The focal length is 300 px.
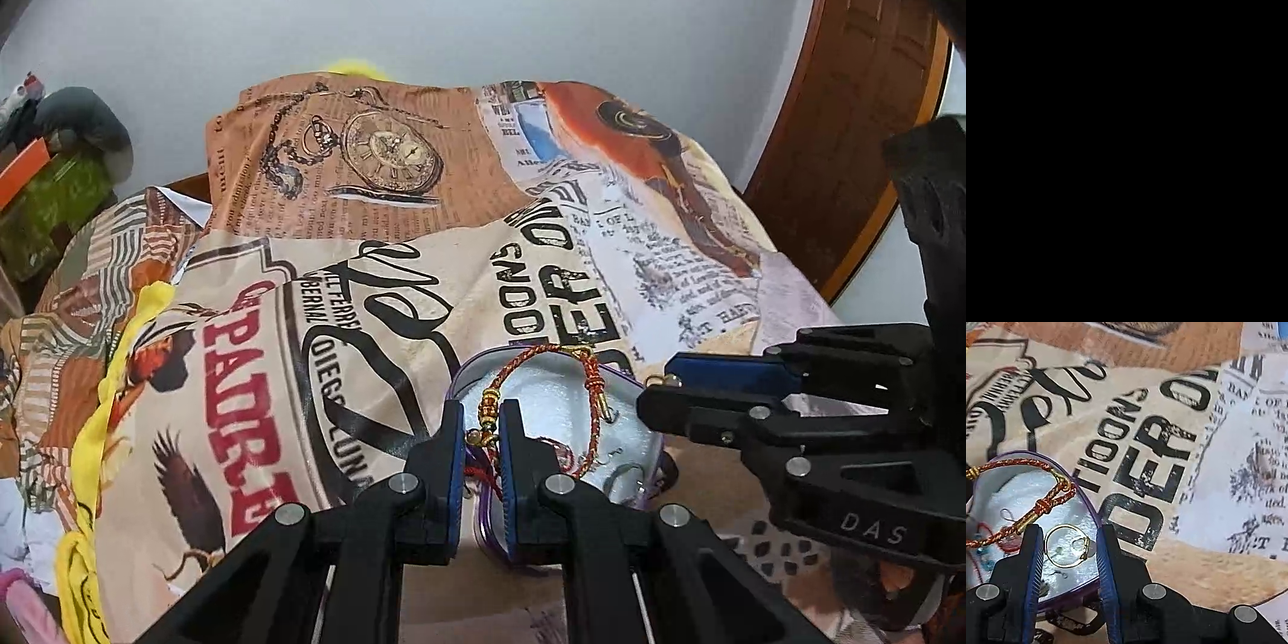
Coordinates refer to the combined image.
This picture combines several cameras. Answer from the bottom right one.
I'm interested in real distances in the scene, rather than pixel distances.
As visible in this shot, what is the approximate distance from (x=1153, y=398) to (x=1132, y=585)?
0.17 meters

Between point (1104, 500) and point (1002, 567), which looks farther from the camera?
point (1104, 500)

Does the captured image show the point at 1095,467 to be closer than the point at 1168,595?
No

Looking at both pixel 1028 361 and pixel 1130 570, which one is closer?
pixel 1130 570

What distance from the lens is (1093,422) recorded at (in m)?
0.22

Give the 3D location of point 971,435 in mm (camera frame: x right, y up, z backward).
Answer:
(-121, 37, -212)

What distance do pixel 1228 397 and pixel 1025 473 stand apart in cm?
17.1

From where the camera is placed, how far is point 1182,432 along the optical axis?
0.21 m

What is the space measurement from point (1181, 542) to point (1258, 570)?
0.05 metres

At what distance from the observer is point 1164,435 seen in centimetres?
21.2

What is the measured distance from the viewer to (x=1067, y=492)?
0.15 metres

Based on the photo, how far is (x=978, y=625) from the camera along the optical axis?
6.2 centimetres

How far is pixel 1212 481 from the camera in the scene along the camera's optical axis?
19.3 centimetres

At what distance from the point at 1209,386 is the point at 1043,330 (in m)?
0.26

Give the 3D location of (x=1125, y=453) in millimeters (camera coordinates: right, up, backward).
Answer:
(-1, 19, -204)

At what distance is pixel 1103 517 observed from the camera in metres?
0.19

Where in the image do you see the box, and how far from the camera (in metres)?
(1025, 499), 0.174 metres

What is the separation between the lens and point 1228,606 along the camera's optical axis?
137 millimetres

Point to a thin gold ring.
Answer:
[1067,545]
